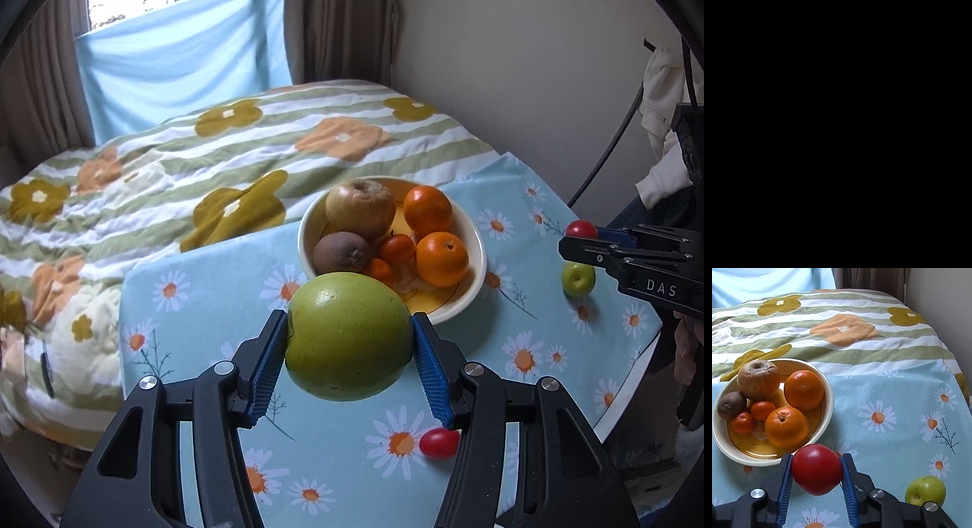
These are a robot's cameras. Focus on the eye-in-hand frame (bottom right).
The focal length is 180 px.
<question>Does a 65 millimetres opening suffice to grasp the red tomato @ column 816, row 473 across its width? Yes or no?</question>
<answer>Yes</answer>
<question>Looking at this photo, what's the depth of the table @ column 903, row 400?</question>
<answer>Around 293 millimetres</answer>
<question>The striped floral quilt @ column 785, row 329 and the bowl @ column 827, row 407: distance?</question>
<answer>Around 662 millimetres</answer>
<question>Is the bowl @ column 827, row 407 or is the striped floral quilt @ column 785, row 329 the farther one from the camera?</question>
<answer>The striped floral quilt</answer>
